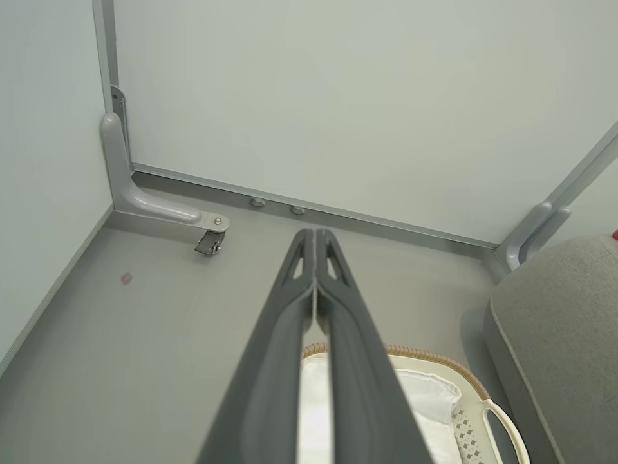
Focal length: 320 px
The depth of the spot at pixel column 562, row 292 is 48.2 centimeters.
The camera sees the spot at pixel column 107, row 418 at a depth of 41.4 centimeters.
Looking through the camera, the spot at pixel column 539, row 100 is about 58.3 centimeters away.
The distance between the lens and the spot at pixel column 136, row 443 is 40.5 centimeters.
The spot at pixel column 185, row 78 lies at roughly 54.3 centimeters from the camera.
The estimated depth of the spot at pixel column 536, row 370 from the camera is 49.2 centimeters.
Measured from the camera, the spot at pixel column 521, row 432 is 51.5 centimeters away.
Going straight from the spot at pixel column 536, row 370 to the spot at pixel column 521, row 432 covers 11.6 centimeters.
